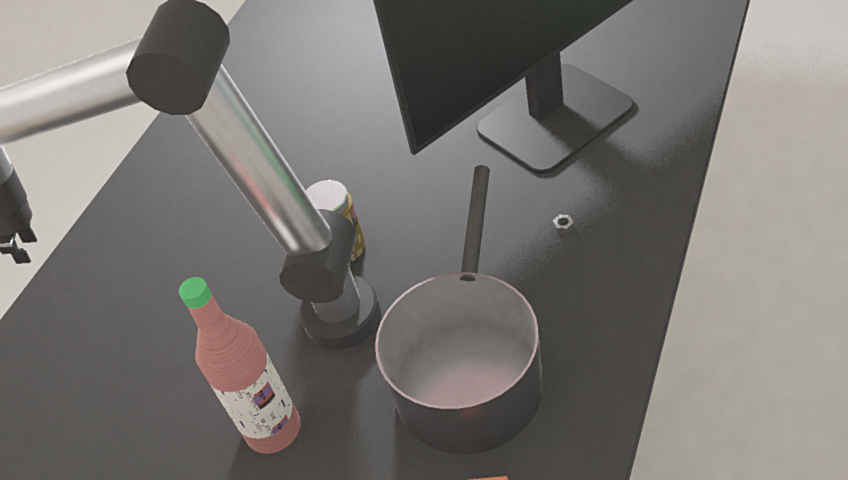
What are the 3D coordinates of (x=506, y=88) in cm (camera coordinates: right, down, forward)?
(12.3, -22.7, 139.7)

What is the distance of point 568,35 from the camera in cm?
142.7

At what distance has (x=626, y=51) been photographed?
1.605 metres

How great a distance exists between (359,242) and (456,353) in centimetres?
24.1

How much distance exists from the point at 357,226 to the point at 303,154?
0.261 m

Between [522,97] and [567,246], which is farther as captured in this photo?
[522,97]

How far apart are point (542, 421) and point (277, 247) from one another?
511 mm

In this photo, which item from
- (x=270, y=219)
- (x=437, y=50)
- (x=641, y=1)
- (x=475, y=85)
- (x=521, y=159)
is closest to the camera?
(x=270, y=219)

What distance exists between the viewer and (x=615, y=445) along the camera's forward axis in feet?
3.712

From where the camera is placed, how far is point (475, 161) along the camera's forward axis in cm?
149.1

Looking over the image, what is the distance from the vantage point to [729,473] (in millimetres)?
2062

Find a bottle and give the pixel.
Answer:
(240, 373)

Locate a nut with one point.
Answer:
(563,220)

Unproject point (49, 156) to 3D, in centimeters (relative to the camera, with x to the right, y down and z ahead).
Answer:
(-128.4, -28.6, 319.8)

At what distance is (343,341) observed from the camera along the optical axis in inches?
50.24

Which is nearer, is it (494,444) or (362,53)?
(494,444)

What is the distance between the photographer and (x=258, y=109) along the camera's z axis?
167.0 cm

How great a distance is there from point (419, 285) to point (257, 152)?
27.7 centimetres

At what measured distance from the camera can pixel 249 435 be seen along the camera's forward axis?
1.174m
